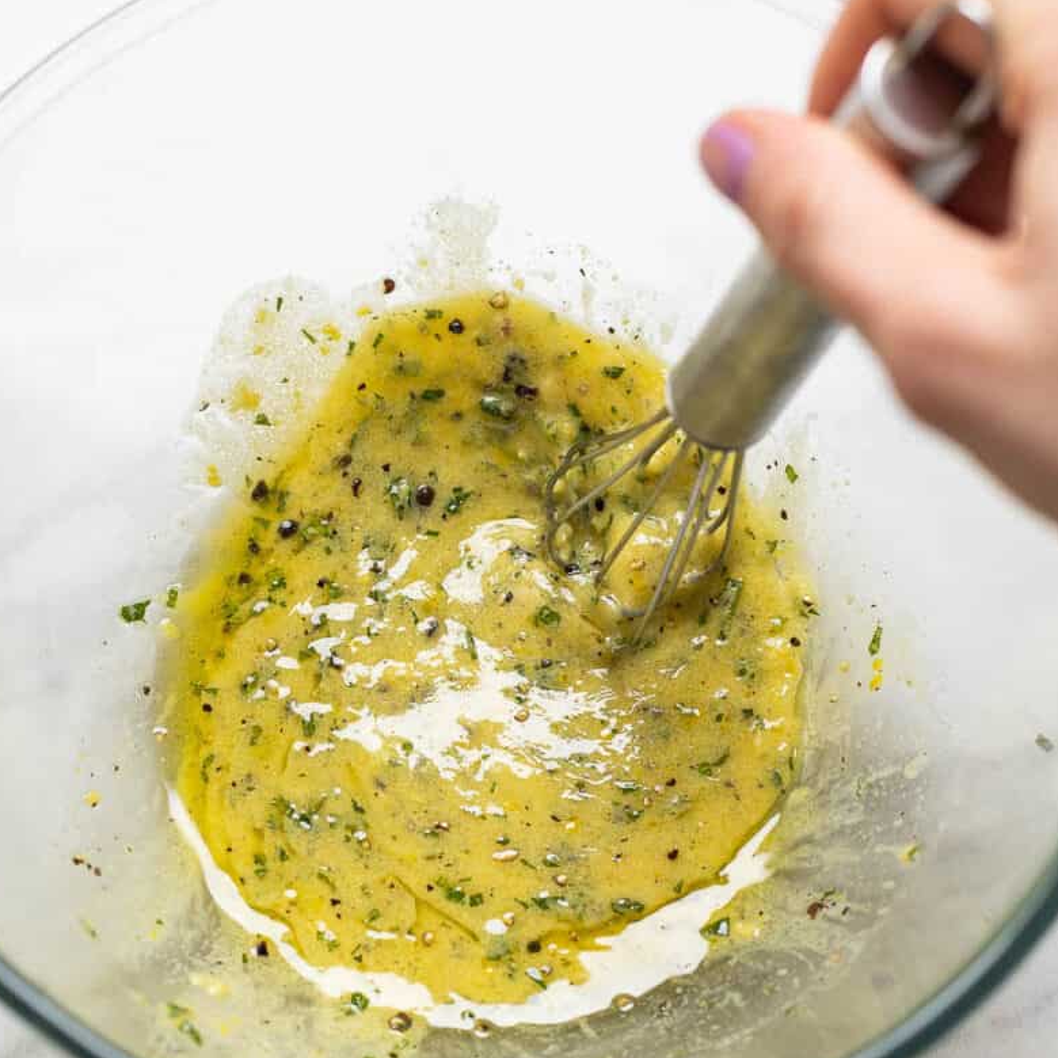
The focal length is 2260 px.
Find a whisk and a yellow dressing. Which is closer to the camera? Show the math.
Whisk: at (772, 320), depth ≈ 34.3 cm
Yellow dressing: at (474, 672), depth ≈ 46.6 cm
Compare the depths: 34.3 < 46.6
Answer: whisk
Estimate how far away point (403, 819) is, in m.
0.454
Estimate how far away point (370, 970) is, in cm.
44.1
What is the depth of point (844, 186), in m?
0.307
